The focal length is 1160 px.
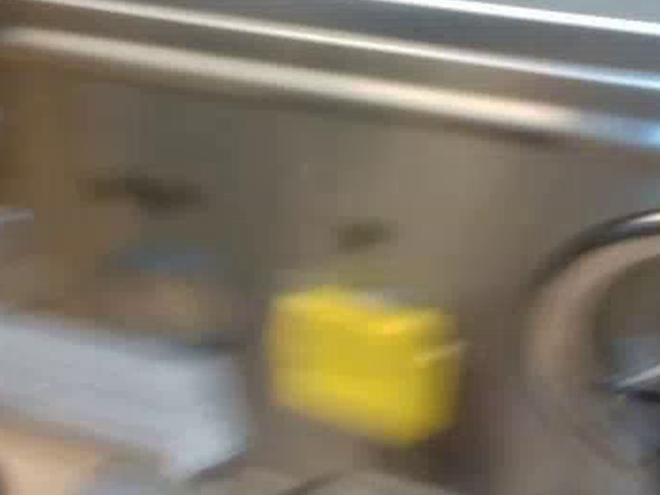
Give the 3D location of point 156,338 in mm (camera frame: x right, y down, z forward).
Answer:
(-26, 14, 171)

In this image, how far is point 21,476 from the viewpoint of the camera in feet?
1.54

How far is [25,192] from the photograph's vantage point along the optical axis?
0.515ft

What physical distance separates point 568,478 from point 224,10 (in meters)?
0.08

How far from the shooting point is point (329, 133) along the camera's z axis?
136 mm

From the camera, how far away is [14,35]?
5.66 inches

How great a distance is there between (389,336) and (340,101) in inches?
1.36

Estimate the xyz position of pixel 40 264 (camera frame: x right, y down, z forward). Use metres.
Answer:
(-0.042, 0.002, 0.169)

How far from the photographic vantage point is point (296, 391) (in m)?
0.17

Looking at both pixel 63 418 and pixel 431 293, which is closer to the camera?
pixel 431 293

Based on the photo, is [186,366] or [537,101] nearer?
[537,101]

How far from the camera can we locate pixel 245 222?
0.15 metres

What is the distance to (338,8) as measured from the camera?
0.425ft

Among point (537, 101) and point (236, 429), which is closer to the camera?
point (537, 101)

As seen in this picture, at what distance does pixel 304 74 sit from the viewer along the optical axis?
133 millimetres

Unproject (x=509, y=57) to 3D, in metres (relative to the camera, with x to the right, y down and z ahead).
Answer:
(0.019, -0.020, 0.125)

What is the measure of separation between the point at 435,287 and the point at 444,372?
1.5 cm

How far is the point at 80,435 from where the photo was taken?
193 millimetres
